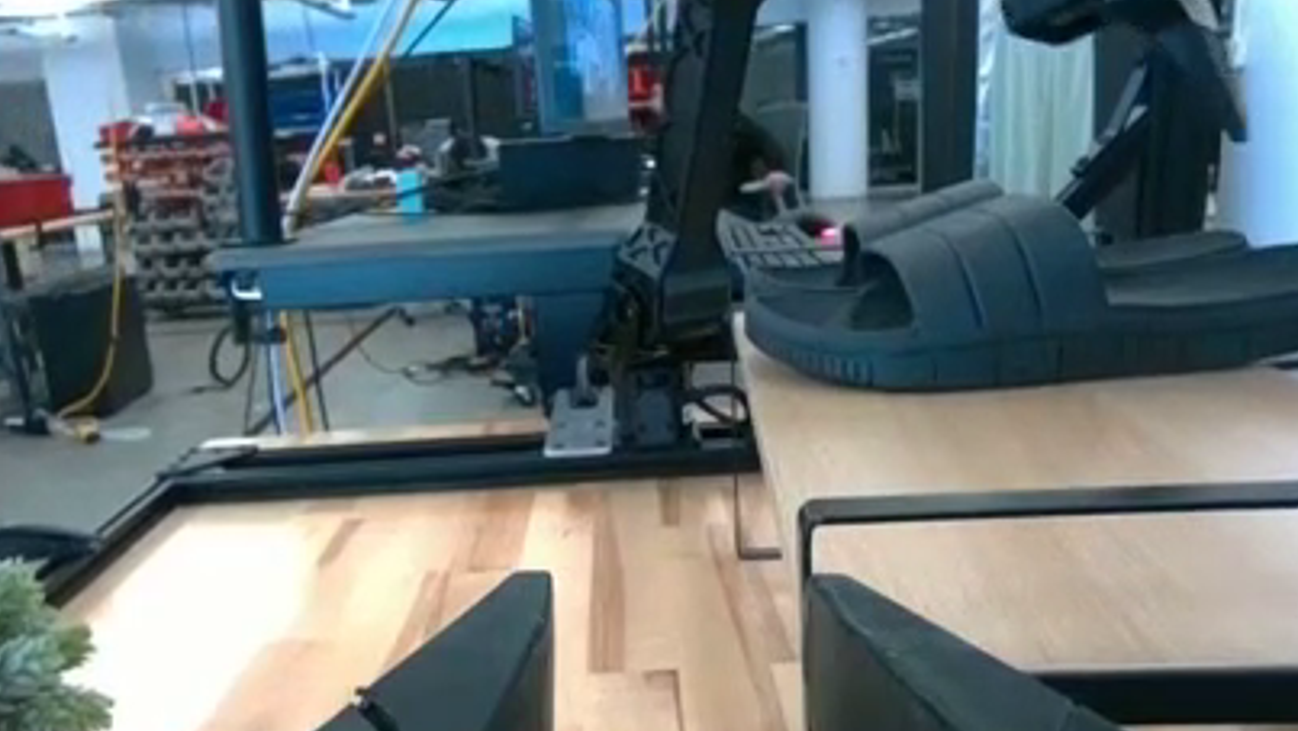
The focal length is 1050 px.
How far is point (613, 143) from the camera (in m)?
1.356
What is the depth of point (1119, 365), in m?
0.413
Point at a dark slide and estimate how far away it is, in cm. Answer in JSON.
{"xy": [980, 307], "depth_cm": 40.4}
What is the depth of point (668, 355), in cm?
75.0
